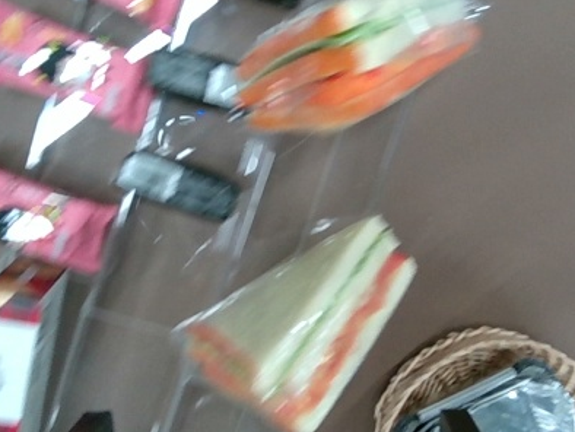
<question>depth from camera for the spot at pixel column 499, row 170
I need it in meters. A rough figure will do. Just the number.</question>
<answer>0.52</answer>
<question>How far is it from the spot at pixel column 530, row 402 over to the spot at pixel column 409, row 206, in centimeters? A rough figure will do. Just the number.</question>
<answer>20</answer>
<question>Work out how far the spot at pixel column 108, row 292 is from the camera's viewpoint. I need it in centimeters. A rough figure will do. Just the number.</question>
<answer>50</answer>
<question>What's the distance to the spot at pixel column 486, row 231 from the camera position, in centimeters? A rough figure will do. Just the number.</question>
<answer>53</answer>
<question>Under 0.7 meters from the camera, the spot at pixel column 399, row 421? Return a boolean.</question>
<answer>true</answer>
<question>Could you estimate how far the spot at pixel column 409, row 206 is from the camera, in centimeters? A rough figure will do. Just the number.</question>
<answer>52</answer>
